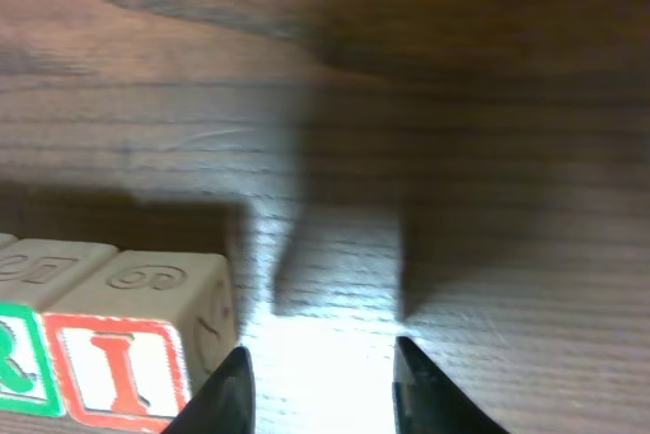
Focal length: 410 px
1. what in-plane offset gets the end effector aligned with the cube @ (141, 330) in the wrist cam view
Use inches. Return JSON. Positive means left and up.
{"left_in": 1.3, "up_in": 0.8}
2. What's the distance to the cube @ (141, 330) from the camera position, in inches? Return JSON.
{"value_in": 3.1}
